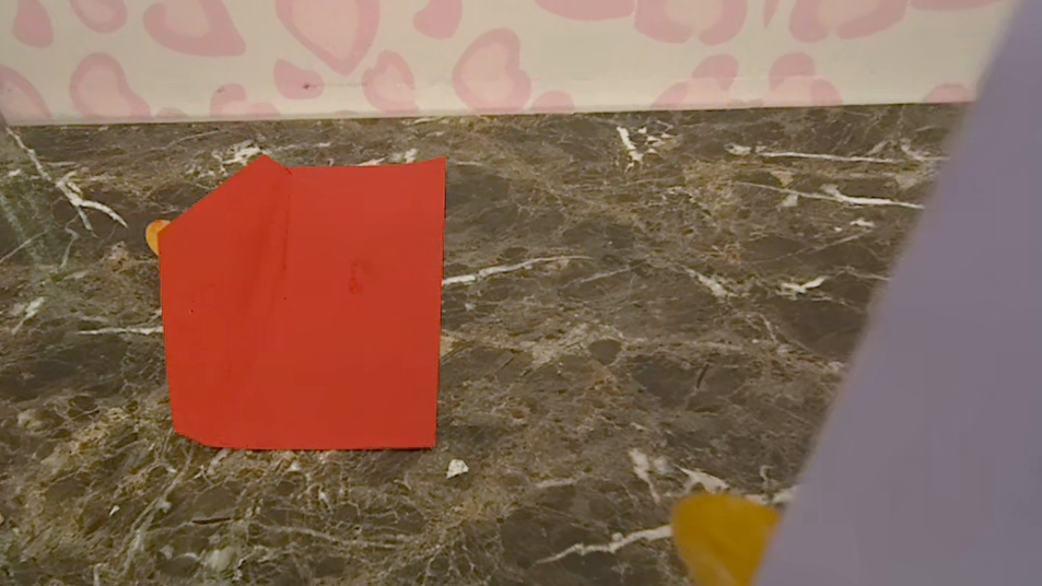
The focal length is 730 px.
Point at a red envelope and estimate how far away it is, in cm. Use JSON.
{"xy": [305, 256], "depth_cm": 42.9}
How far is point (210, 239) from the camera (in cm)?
41.1
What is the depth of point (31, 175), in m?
0.501
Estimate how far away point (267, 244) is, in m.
0.433
